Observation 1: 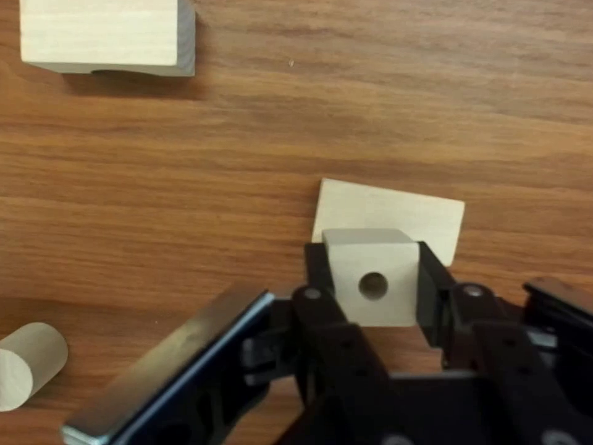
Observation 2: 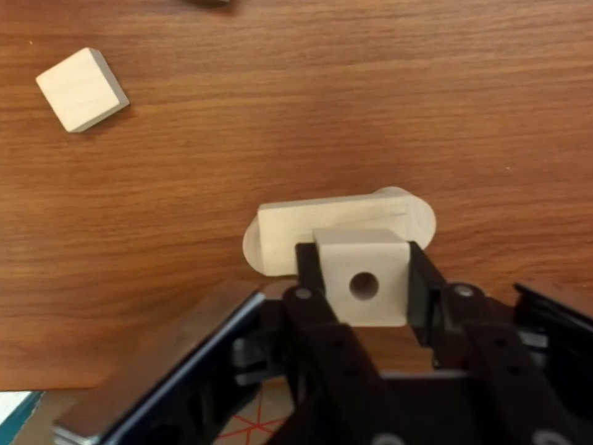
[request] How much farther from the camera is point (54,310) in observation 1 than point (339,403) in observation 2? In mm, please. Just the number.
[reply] 145
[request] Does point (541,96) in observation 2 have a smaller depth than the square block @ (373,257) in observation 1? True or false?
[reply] false
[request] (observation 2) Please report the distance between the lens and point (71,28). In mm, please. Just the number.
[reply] 221
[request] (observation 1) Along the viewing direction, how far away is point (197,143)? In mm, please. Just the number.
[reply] 209
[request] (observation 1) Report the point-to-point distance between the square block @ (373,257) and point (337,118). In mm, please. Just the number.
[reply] 77
